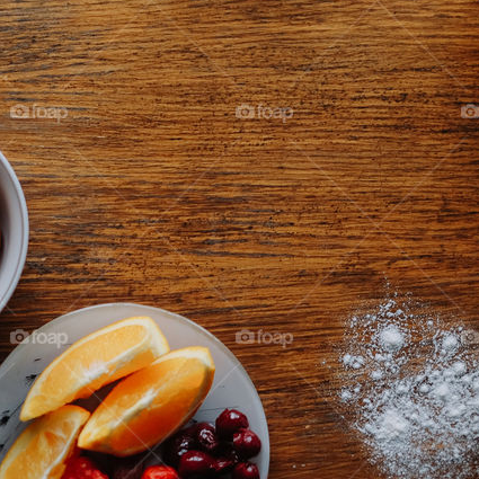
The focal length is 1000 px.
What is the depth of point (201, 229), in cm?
57.2
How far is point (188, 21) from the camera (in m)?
0.577
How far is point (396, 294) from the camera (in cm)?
57.9
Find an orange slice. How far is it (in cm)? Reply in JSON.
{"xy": [95, 364], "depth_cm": 51.4}
